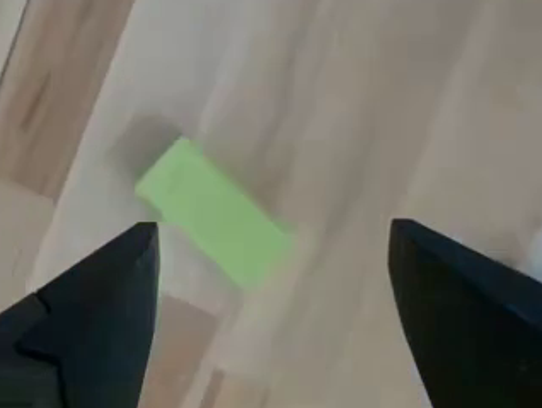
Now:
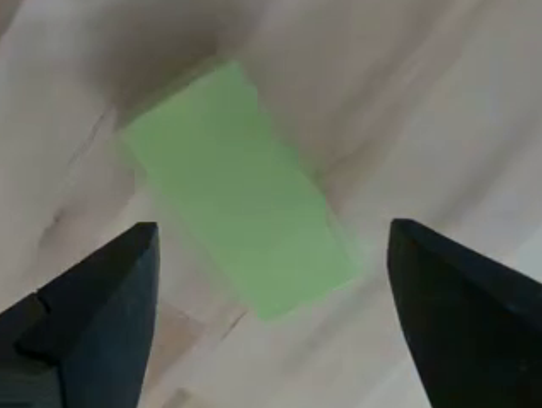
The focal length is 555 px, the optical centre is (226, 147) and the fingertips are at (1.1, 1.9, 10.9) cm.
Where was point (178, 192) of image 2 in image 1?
[180, 218]
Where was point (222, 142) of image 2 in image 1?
[192, 179]
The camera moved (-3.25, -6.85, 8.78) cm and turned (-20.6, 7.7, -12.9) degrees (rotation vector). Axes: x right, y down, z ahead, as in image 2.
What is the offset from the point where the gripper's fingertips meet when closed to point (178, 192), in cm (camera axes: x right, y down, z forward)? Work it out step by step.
In image 1: (180, 218)
Lens distortion: small
Corrected for the turn = (180, 218) rotated by (20.6, -7.7, 12.9) degrees = (109, -5)
Parallax in y = -5 − 192 = -197 px
Pixels from centre = -5 − 147 = -152 px
Depth = (focal length × move down − pixels from centre × move ahead) / parallax = (555 × (-6.85) − (-152) × 8.78) / (-197) = (-3801.75 − (-1334.56)) / (-197) = -2467.19 / (-197) = 12.5 cm
Right of the camera = (x − centre x) × depth / focal length = (178 − 226) × 12.5 / 555 = -1.1 cm
Down from the camera = (y − centre y) × depth / focal length = (192 − 147) × 12.5 / 555 = 1.0 cm
Offset = (right, down, depth) − fingertips = (-1.1, 1.0, 12.5) − (1.1, 1.9, 10.9) = (-2.2, -0.9, 1.6) cm
Between the fingers? no
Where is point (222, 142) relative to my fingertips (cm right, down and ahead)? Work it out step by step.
In image 1: (192, 179)
Lens distortion: small
Corrected for the turn = (192, 179) rotated by (20.6, -7.7, 12.9) degrees = (129, -44)
Parallax in y = -44 − 142 = -186 px
Pixels from centre = -44 − 147 = -191 px
Depth = (focal length × move down − pixels from centre × move ahead) / parallax = (555 × (-6.85) − (-191) × 8.78) / (-186) = (-3801.75 − (-1676.98)) / (-186) = -2124.77 / (-186) = 11.4 cm
Right of the camera = (x − centre x) × depth / focal length = (222 − 226) × 11.4 / 555 = -0.1 cm
Down from the camera = (y − centre y) × depth / focal length = (142 − 147) × 11.4 / 555 = -0.1 cm
Offset = (right, down, depth) − fingertips = (-0.1, -0.1, 11.4) − (1.1, 1.9, 10.9) = (-1.2, -2.0, 0.5) cm
Between the fingers? maybe
